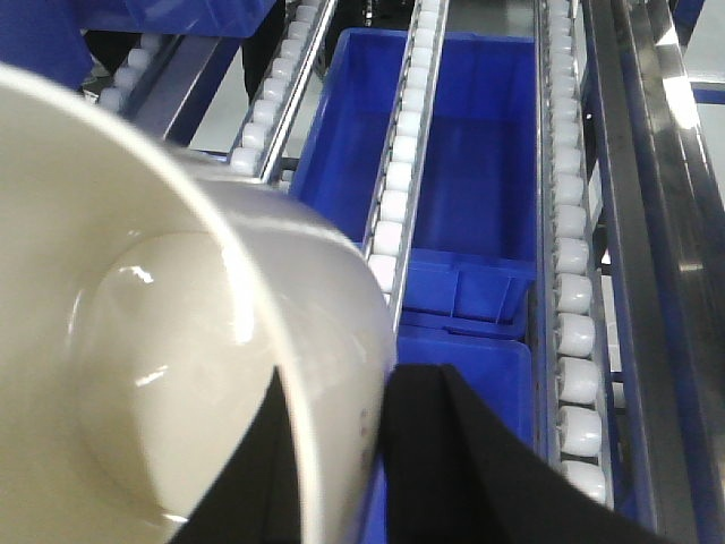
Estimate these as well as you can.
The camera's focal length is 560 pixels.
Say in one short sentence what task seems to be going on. A gripper seems to be picking or placing items at a rack of bins.
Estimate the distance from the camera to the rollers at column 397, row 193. 50.7 centimetres
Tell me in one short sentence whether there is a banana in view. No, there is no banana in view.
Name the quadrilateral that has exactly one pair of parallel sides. A trapezoid (trapezium)
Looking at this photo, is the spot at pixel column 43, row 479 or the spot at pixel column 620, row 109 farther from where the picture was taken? the spot at pixel column 620, row 109
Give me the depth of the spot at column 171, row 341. 17.1 centimetres
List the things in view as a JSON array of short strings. ["large pale rounded object", "blue bins", "roller tracks with white rollers", "dark metal rail", "black object"]
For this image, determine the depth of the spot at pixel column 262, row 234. 8.6 centimetres
